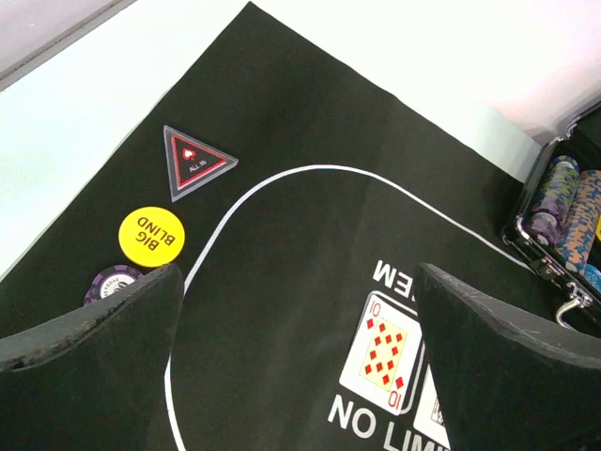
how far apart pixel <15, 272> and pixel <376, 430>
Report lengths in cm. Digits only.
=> 30.2
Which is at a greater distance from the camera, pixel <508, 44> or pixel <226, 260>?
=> pixel <508, 44>
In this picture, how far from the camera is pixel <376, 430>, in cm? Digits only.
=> 33.3
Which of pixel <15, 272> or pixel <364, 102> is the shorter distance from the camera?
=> pixel <15, 272>
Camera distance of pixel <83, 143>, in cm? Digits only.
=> 33.8
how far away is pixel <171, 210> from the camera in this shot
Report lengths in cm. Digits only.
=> 34.2
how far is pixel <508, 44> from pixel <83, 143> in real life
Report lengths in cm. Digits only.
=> 50.1
